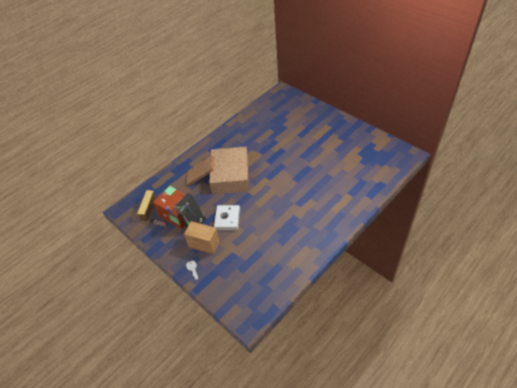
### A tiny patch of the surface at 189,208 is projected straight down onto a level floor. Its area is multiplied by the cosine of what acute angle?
about 71°

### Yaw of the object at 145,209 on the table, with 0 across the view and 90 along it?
about 82°

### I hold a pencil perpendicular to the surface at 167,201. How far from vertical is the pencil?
about 1°

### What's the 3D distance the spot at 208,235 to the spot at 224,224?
about 0.077 m

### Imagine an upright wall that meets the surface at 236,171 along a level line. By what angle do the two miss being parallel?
about 90°

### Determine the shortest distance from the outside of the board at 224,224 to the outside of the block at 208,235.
about 0.026 m

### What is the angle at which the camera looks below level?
about 50°

